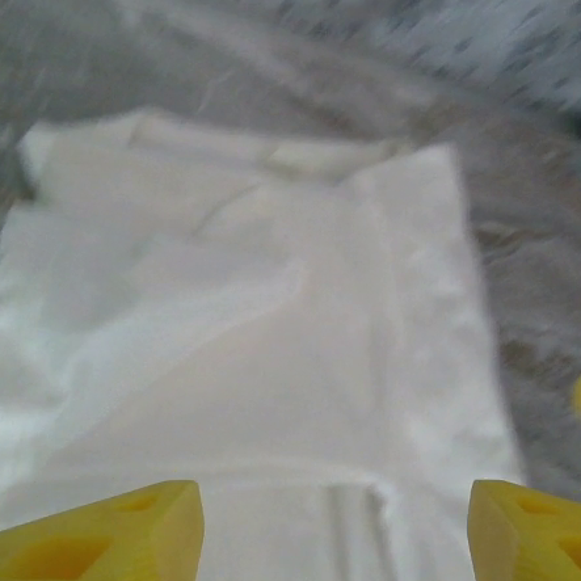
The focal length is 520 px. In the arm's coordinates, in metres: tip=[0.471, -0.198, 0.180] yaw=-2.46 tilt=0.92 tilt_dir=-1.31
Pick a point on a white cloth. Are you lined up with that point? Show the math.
White cloth: at (247, 315)
Going straight down, the gripper lands at: (164, 509)
Offset right in the image ≈ 0.029 m
Offset up in the image ≈ 0.093 m
Image right, in the arm's axes = (cos(yaw), sin(yaw)) = (cos(-2.46), sin(-2.46)) = (-0.777, -0.630)
Image up, in the arm's axes = (-sin(yaw), cos(yaw)) = (0.630, -0.777)
Move = offset right * image right + offset up * image up = 0.029 * (-0.777, -0.630) + 0.093 * (0.630, -0.777) = (0.036, -0.091) m
Goal = tip + move = (0.471, -0.198) + (0.036, -0.091) = (0.507, -0.289) m
Length of the move = sqrt(0.036^2 + (-0.091)^2) = 0.098 m
Lined up (within 0.02 m)? 0.098 >= 0.02, so no
